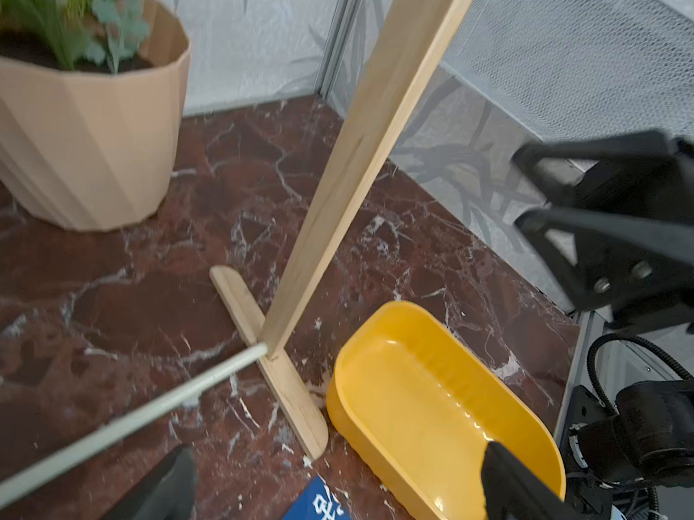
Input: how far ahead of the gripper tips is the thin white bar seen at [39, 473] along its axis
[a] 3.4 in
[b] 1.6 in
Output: a
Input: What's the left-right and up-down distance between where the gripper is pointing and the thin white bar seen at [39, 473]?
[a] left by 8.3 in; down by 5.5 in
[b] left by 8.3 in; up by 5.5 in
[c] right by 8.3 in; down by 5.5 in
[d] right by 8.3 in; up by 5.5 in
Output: a
